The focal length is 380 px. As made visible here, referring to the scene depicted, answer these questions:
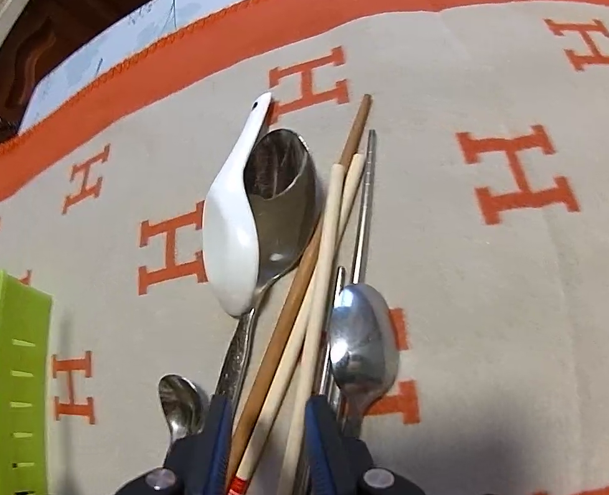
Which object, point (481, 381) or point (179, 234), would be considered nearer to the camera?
point (481, 381)

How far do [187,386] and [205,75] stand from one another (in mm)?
197

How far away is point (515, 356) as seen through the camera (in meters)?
0.122

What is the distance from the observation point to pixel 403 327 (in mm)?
141

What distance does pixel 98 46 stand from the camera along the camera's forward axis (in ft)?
1.145

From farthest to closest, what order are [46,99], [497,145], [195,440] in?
[46,99] → [497,145] → [195,440]

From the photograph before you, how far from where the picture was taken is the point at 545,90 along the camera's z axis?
15.1 centimetres

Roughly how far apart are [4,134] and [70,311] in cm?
46.6

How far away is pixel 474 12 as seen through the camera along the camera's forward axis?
18.0 centimetres

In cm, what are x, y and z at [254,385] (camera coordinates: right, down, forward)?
(-2.0, 5.7, 14.9)

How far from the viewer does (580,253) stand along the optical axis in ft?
0.410

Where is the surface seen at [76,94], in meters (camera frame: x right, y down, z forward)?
(-0.217, -0.161, 0.307)

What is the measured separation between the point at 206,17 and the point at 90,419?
0.998 feet

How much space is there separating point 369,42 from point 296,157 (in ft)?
0.326

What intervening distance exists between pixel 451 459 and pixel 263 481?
7.8 centimetres

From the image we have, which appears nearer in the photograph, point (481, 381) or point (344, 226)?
point (481, 381)

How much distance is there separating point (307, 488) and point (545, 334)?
4.35 inches

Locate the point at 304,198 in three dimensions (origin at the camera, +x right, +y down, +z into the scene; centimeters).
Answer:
(0.0, -2.0, 15.6)

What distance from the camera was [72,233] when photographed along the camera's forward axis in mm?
236

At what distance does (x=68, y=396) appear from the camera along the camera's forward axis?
0.191m

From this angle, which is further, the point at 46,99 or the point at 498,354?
the point at 46,99

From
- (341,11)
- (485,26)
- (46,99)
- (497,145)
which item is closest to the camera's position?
(497,145)

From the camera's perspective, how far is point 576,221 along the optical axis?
0.129 meters
